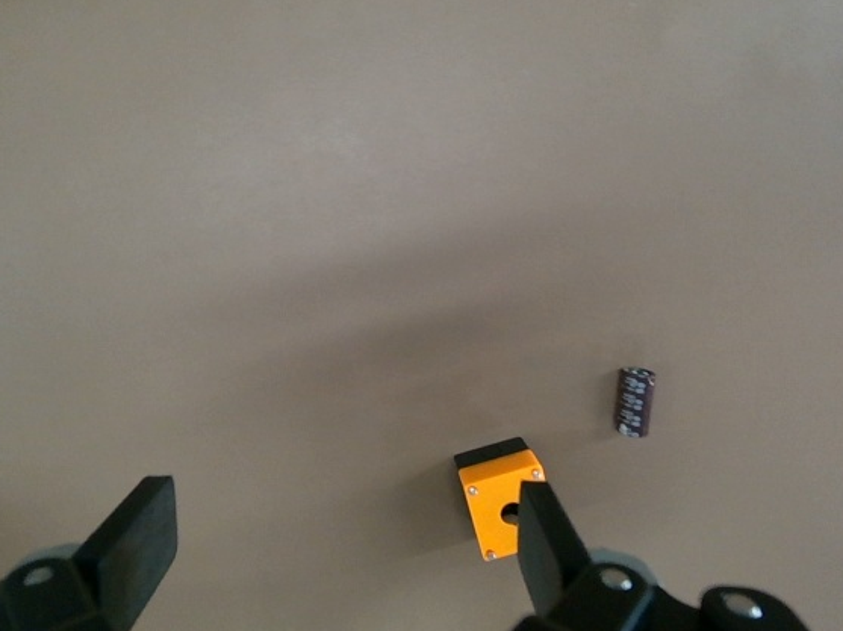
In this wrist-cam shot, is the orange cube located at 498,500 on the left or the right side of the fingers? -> right
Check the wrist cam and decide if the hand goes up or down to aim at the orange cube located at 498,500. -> down
